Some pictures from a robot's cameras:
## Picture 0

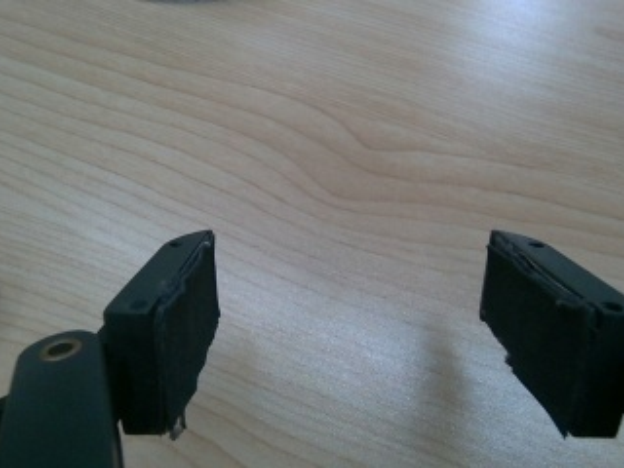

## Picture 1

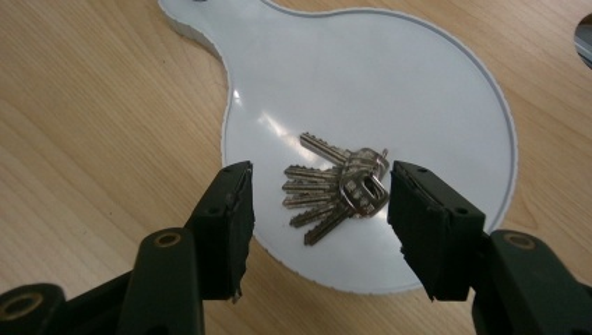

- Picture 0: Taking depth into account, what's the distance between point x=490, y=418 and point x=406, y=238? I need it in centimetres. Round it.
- ~6 cm
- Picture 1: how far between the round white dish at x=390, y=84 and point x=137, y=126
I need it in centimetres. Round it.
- Close to 16 cm.
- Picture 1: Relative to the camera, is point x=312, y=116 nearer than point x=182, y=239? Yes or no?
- no
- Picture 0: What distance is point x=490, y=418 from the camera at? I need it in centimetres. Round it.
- Maybe 11 cm.
